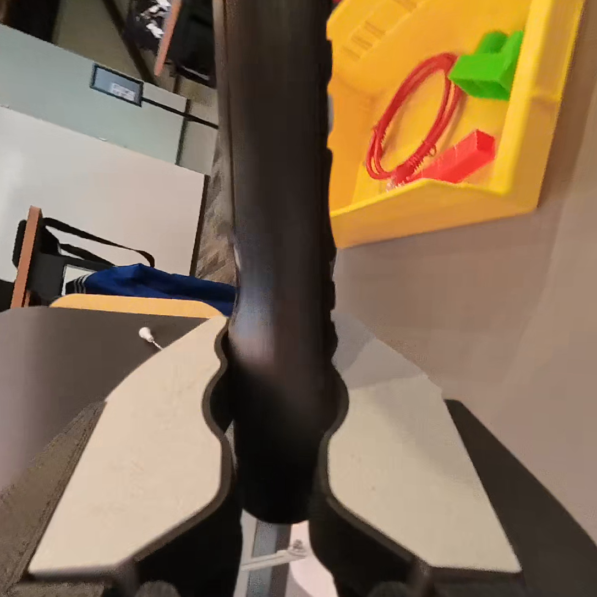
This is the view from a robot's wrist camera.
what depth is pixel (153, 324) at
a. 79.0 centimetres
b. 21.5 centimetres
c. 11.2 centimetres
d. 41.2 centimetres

d

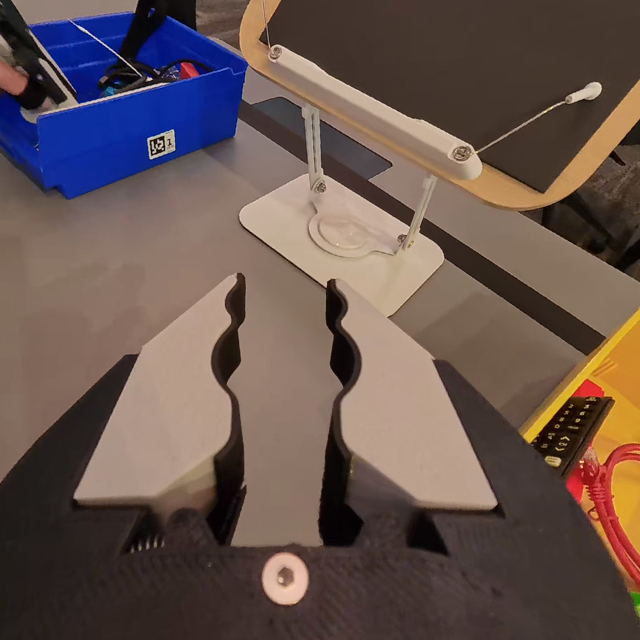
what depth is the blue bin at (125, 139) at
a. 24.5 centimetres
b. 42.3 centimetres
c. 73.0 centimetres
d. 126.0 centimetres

b

